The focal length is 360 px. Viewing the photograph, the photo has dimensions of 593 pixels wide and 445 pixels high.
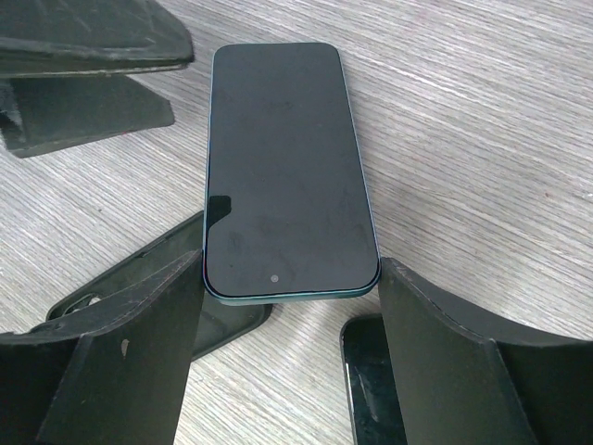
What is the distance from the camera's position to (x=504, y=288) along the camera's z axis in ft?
0.582

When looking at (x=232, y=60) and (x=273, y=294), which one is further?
(x=232, y=60)

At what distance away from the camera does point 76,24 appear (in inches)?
4.00

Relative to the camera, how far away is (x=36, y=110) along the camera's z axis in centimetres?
16.8

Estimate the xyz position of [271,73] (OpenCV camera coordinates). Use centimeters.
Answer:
(-1.4, -7.7, 18.9)

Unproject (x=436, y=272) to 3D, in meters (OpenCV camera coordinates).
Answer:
(0.072, 0.026, 0.187)

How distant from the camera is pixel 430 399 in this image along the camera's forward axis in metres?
0.091

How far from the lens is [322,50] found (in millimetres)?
199

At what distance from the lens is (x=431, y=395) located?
0.090 meters

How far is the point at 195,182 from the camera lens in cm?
22.9

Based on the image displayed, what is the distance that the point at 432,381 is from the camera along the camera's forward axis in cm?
8.9

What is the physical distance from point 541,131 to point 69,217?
0.970ft

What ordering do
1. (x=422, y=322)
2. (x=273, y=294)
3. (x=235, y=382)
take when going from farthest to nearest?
(x=235, y=382), (x=273, y=294), (x=422, y=322)

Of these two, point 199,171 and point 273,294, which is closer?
point 273,294

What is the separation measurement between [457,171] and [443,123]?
2.6 centimetres

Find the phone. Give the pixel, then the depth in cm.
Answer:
(288, 167), 16.0 cm

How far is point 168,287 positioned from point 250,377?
12.8 cm

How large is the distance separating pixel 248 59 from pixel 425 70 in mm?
96
